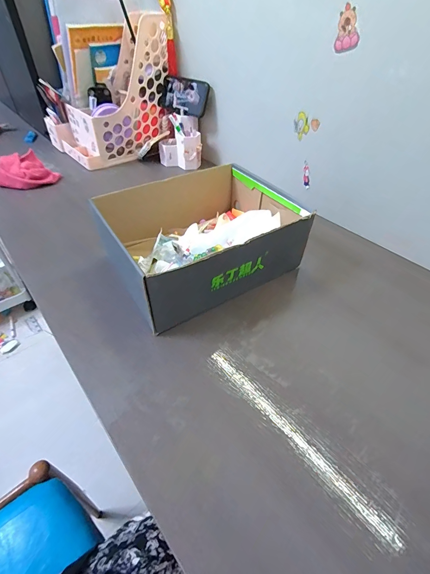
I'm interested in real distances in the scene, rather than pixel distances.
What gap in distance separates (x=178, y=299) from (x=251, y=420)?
0.619 feet

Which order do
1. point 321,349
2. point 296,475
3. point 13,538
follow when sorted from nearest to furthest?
1. point 296,475
2. point 321,349
3. point 13,538

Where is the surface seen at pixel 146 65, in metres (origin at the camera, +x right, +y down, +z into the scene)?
(-0.177, -0.572, 0.754)

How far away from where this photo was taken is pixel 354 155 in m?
0.541

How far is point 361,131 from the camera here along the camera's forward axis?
0.517 meters

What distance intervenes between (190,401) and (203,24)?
0.805 meters

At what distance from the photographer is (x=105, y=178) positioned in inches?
32.28

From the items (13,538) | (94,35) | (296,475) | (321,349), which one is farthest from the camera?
(94,35)

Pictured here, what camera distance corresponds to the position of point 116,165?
2.741 feet

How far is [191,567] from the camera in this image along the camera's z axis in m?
0.242

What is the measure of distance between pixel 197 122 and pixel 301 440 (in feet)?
2.634

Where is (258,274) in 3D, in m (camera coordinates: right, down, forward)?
(0.067, -0.020, 0.454)

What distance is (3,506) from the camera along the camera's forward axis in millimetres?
534

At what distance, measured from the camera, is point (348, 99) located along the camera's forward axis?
20.04 inches

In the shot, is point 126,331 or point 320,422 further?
point 126,331

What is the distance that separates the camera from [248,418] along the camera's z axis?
0.325 m

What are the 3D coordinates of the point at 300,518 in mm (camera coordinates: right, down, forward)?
(78, 212, 267)

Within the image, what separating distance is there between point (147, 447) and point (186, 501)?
0.204ft

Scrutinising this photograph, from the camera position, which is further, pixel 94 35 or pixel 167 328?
pixel 94 35

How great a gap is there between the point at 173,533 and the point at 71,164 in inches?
35.25

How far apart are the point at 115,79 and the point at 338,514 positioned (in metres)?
1.001

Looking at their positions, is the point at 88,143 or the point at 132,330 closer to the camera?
the point at 132,330

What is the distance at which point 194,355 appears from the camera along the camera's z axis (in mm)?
378
